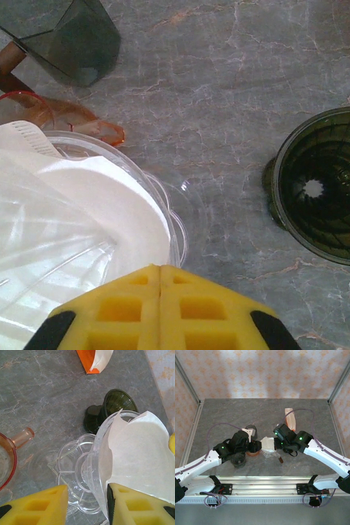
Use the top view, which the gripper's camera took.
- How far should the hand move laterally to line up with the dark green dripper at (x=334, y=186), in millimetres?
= 155 right
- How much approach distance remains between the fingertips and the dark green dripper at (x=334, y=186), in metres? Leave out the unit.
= 0.156
